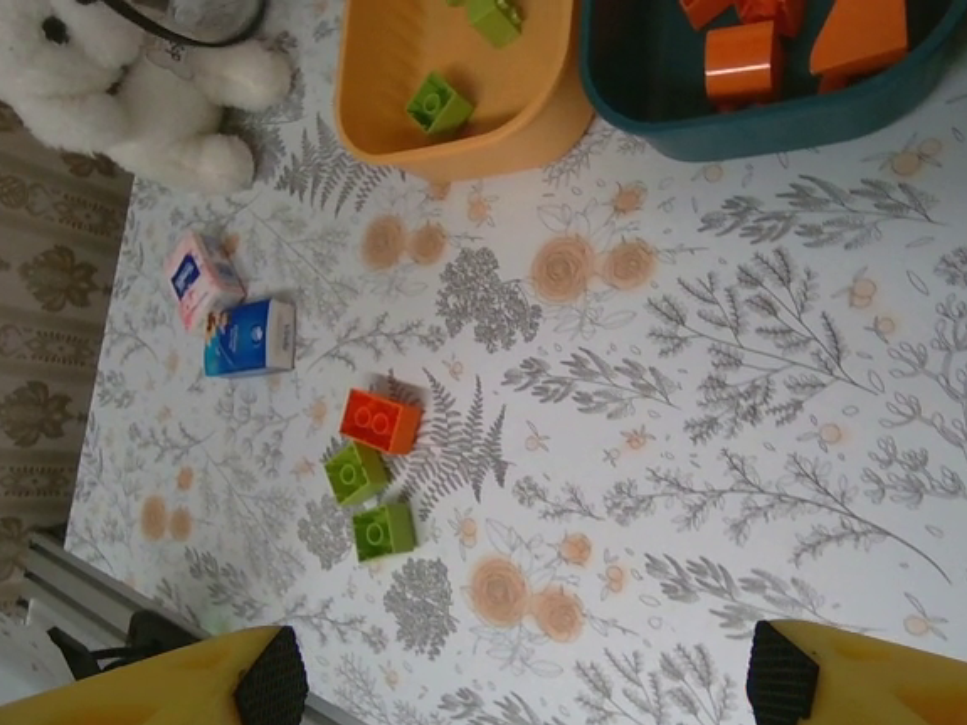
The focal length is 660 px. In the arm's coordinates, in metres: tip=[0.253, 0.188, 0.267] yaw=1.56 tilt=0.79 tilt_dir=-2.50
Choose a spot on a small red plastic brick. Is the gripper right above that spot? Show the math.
Small red plastic brick: at (377, 421)
Going straight down, the gripper lands at: (802, 549)
Gap right in the image ≈ -0.244 m
Gap up in the image ≈ 0.078 m
Image right, in the arm's axes = (cos(yaw), sin(yaw)) = (cos(1.56), sin(1.56)) = (0.011, 1.000)
Image up, in the arm's axes = (-sin(yaw), cos(yaw)) = (-1.000, 0.011)
Move = gap right × image right + gap up × image up = -0.244 × (0.011, 1.000) + 0.078 × (-1.000, 0.011) = (-0.081, -0.243) m
Goal = tip + move = (0.253, 0.188) + (-0.081, -0.243) = (0.172, -0.055) m
Distance to move = √((-0.081)² + (-0.243)²) = 0.256 m
Lined up (within 0.02 m)? 0.256 ≥ 0.02, so no
